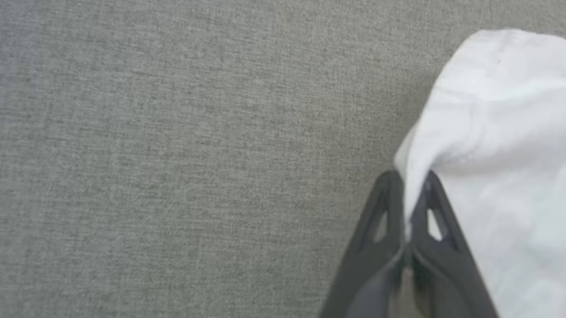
Who's farther from the camera here, pixel (201, 96) or pixel (458, 94)?
(A) pixel (201, 96) (B) pixel (458, 94)
Answer:
(A)
Give an estimate of the distance between pixel (221, 286) and pixel (458, 94).
(A) 62 millimeters (B) 106 millimeters
Answer:
(B)
Under 150 millimeters from the camera, pixel (303, 119)?
(A) Yes (B) No
Answer:
(B)
Depth check: which is nearer the camera, pixel (556, 5) or pixel (166, 231)?
(A) pixel (556, 5) (B) pixel (166, 231)
Answer:
(B)
Pixel (221, 286) — depth?
(A) 168 millimeters (B) 349 millimeters (C) 725 millimeters (D) 1508 millimeters
Answer:
(A)
What's the straight distance from pixel (556, 5) over to pixel (166, 231)?
(A) 234 millimeters (B) 454 millimeters
Answer:
(A)
How far from the camera would you say pixel (133, 267) is?
(A) 344 millimeters (B) 167 millimeters
Answer:
(B)
what's the real distance pixel (201, 96) to pixel (303, 119)
(A) 10 millimeters (B) 40 millimeters (C) 20 millimeters (D) 5 millimeters
Answer:
(B)
